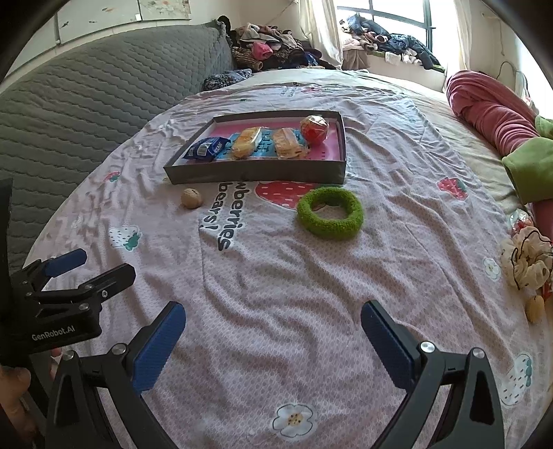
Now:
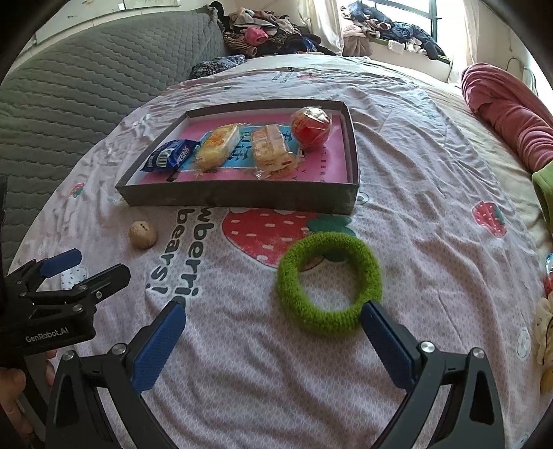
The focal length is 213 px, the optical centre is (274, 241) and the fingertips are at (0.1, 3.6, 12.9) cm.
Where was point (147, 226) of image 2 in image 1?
[196, 192]
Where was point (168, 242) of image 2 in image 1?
[213, 203]
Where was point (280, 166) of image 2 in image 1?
[294, 154]
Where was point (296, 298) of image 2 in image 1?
[310, 214]
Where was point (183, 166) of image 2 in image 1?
[218, 156]
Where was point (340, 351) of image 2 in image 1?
[340, 248]
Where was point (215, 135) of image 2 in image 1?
[244, 134]
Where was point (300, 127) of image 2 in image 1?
[306, 129]
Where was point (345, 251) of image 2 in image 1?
[338, 197]
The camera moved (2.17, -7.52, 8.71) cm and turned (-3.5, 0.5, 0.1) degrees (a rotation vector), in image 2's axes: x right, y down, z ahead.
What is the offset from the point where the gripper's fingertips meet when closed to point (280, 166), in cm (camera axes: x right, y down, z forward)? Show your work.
Match in image 1: (294, 154)
Lens distortion: too large to triangulate
Depth ≈ 21.7 cm
Right of the camera ≈ 0.7 cm
Down from the camera ≈ -8.0 cm
Offset = (right, down, depth) - fingertips = (0.7, -8.0, 21.7) - (0.1, 3.6, 12.9) = (0.6, -11.6, 8.8) cm
Would the fingertips close on that exact spot? no
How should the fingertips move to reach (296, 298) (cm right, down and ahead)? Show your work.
Match in image 1: (310, 214)
Lens distortion: small
Corrected for the turn = (310, 214) rotated by (3.5, -0.5, -0.1) degrees = (308, 201)
Shift in y = 201 - 298 = -97 px
Pixels from centre = 201 - 241 = -40 px
Depth = (focal length × move down - pixels from centre × move ahead) / shift = (213 × (-7.52) - (-40) × 8.71) / (-97) = (-1601.76 - (-348.4)) / (-97) = -1253.36 / (-97) = 12.9 cm
Right of the camera ≈ 1.4 cm
Down from the camera ≈ 3.6 cm
Offset = (right, down, depth) - fingertips = (1.4, 3.6, 12.9) - (0.1, 3.6, 12.9) = (1.3, 0.0, 0.0) cm
Would the fingertips close on that exact spot? yes
